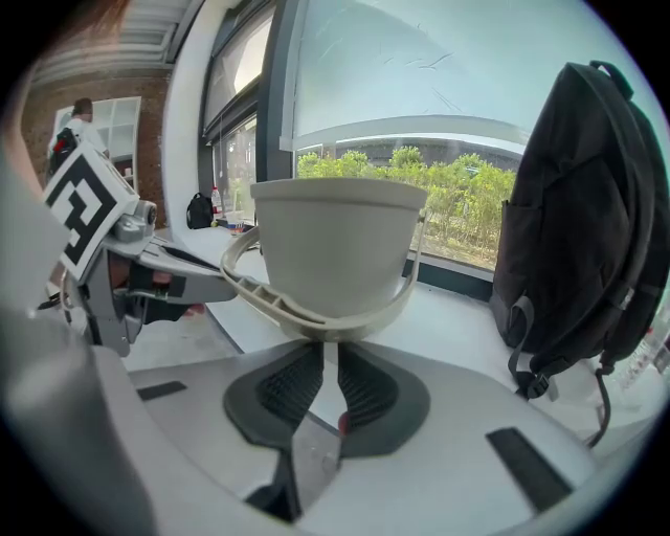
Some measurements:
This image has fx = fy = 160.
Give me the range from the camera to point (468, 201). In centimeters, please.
32.3 centimeters.
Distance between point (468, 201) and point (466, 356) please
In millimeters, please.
368 millimeters.
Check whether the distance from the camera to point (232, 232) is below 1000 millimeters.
Yes.
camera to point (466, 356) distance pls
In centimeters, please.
17.5 centimeters.
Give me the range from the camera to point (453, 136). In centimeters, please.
27.4 centimeters.
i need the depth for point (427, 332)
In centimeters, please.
22.9 centimeters.
